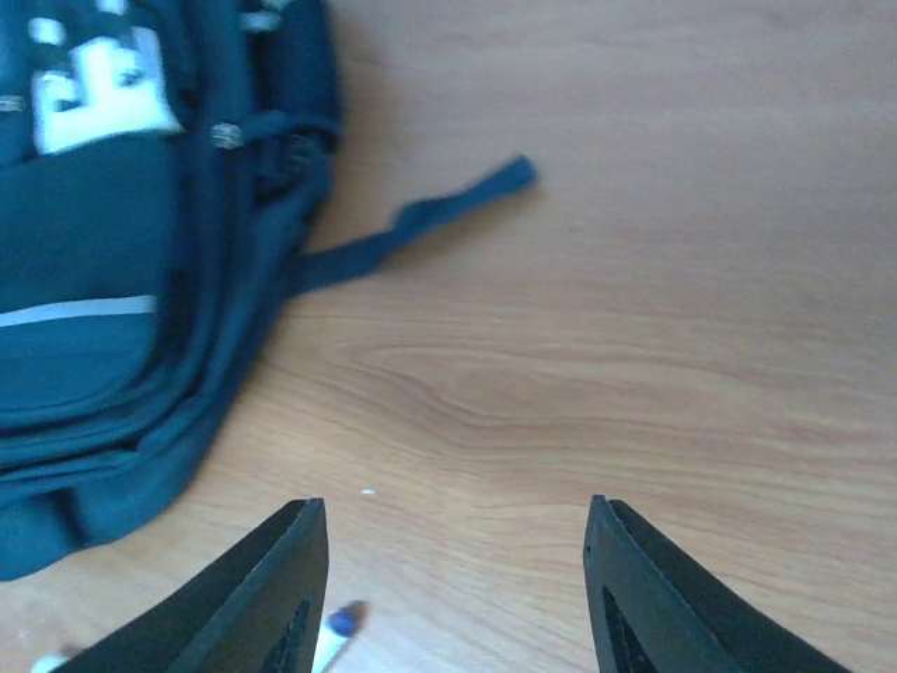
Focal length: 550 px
I want to know how far the strap near (x=338, y=265) is from the camera. Answer in centimeters. No need to be exact. Tell me briefly.
Answer: I'd say 31 cm.
Which direction, left or right, aligns the end effector with the strap near (x=338, y=265)? Tell me briefly.
Answer: Pretty sure it's left.
